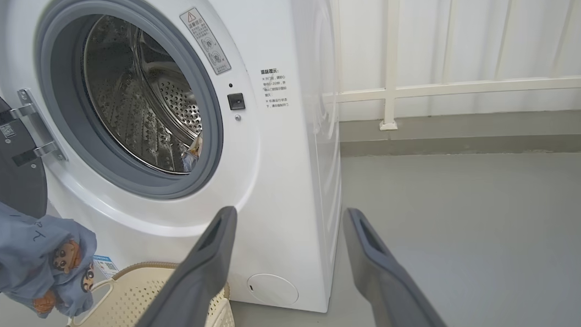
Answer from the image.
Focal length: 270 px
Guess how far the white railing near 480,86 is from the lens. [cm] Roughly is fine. 100 centimeters
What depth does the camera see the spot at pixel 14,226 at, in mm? 238 millimeters
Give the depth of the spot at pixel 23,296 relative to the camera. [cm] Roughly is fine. 25 centimeters
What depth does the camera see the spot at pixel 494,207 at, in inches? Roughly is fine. 30 inches
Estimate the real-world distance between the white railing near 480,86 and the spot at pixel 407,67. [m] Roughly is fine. 0.27 meters
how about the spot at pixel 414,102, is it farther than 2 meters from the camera no
